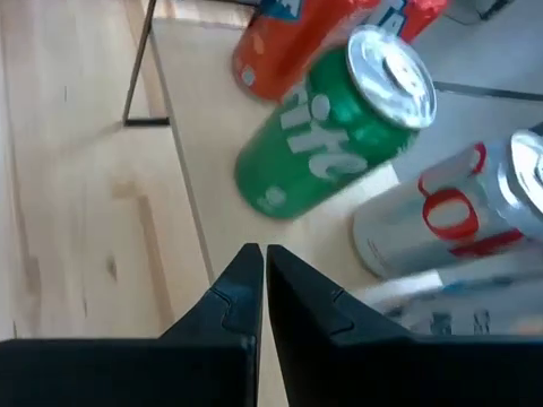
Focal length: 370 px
How far is it from the surface at (490, 253) over to the surface at (234, 223)? Roughly is fine. Reply in plain English.
Answer:
Roughly 15 cm.
Which is at a greater distance from the camera, the surface at (198, 74) or the surface at (451, 317)? Reply in plain English.
Answer:
It's the surface at (198, 74).
Can you tell how far the surface at (472, 219) is from the camera? Roughly is fine. Reply in plain English.
Answer:
About 21 cm from the camera.
what depth is the surface at (433, 103) at
Roughly is fine. Reply in plain English.
Answer:
The depth is 18 cm.
Which object, the surface at (465, 28) or the surface at (234, 223), has more distance to the camera? Reply in plain English.
Answer:
The surface at (465, 28).
